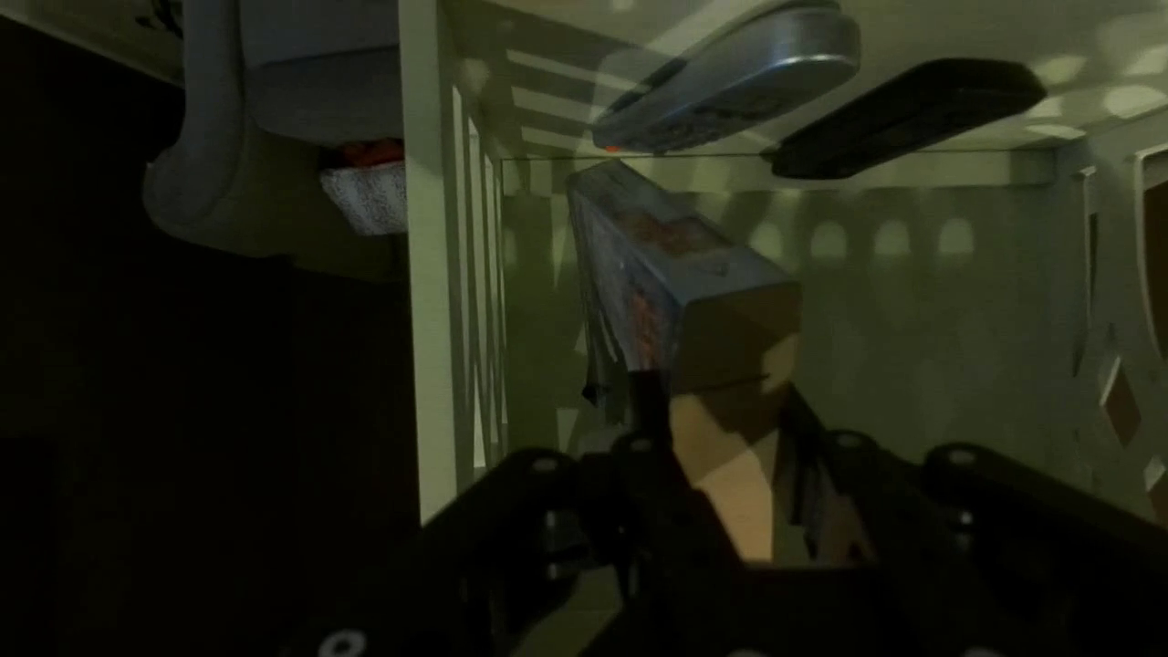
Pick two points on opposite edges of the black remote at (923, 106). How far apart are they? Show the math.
Actual size ~ 14.0 cm
Edge pixels: (772, 163), (1027, 67)
Size in pixels = sqrt((1027 - 772)**2 + (163 - 67)**2) = 272 px
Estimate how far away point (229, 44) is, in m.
1.481
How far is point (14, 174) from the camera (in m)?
1.576
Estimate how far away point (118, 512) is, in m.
1.713
